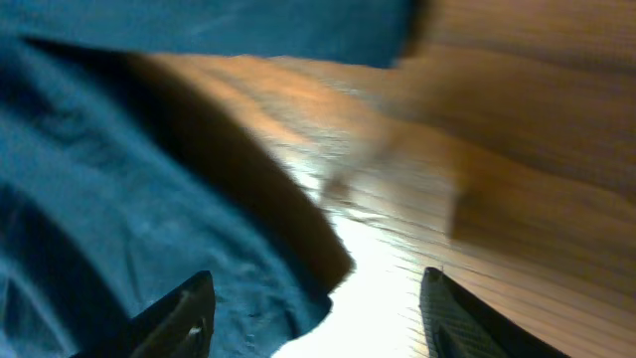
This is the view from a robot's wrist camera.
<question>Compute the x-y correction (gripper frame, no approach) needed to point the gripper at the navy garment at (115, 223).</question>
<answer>10.7 cm to the left, 2.2 cm down.</answer>
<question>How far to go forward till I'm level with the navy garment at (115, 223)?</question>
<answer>7.3 cm.</answer>
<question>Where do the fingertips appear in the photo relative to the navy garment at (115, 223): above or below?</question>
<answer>Below.</answer>
